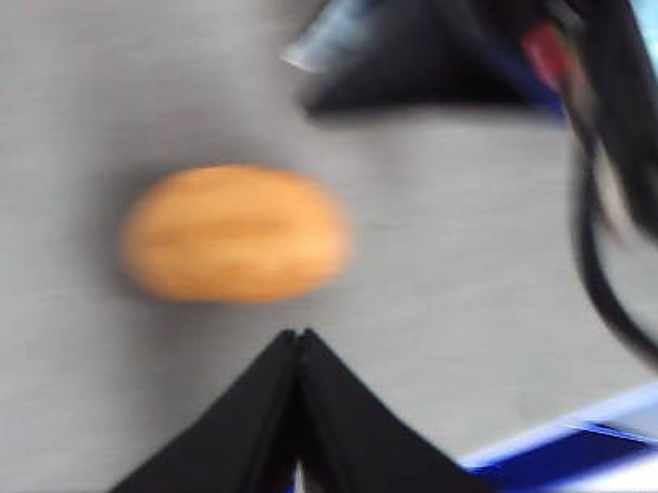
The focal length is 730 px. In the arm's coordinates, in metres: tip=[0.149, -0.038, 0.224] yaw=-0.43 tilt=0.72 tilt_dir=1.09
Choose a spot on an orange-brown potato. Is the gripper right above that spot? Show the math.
Orange-brown potato: at (228, 233)
Going straight down, the gripper lands at: (281, 448)
Offset right in the image ≈ -0.022 m
Offset up in the image ≈ 0.081 m
Image right, in the arm's axes = (cos(yaw), sin(yaw)) = (cos(-0.43), sin(-0.43)) = (0.909, -0.417)
Image up, in the arm's axes = (-sin(yaw), cos(yaw)) = (0.417, 0.909)
Move = offset right * image right + offset up * image up = -0.022 * (0.909, -0.417) + 0.081 * (0.417, 0.909) = (0.014, 0.083) m
Target = tip + move = (0.149, -0.038) + (0.014, 0.083) = (0.163, 0.045) m
Length of the move = sqrt(0.014^2 + 0.083^2) = 0.084 m
Lined up (within 0.02 m)? 0.084 >= 0.02, so no
